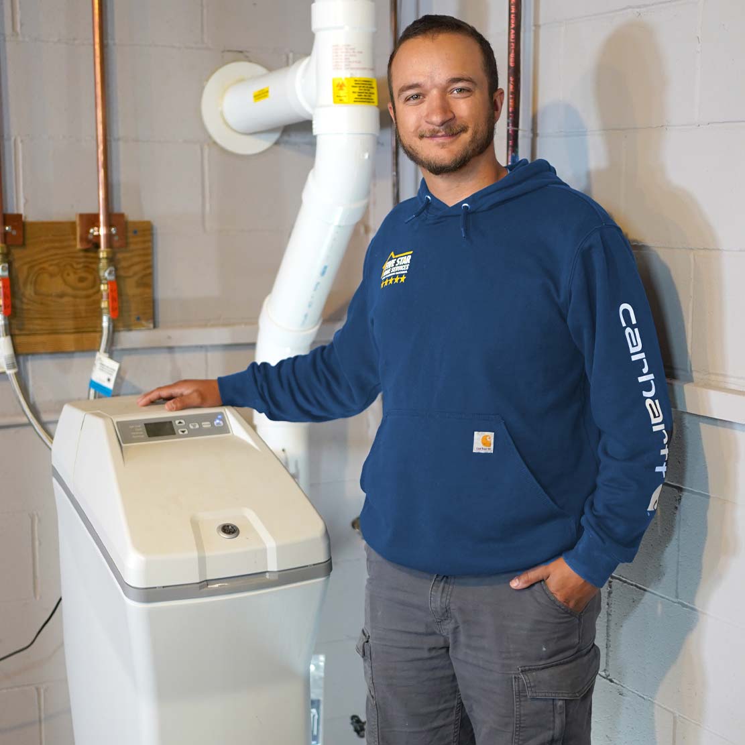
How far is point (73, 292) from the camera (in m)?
1.94
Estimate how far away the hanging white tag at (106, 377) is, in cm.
193.5
